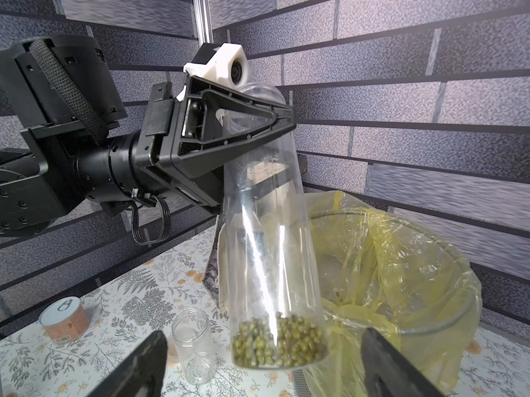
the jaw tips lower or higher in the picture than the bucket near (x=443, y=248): lower
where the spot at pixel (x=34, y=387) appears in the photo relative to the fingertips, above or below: below
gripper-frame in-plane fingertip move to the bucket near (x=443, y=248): right: 0.248 m; down: 0.099 m
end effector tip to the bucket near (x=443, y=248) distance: 0.335 m
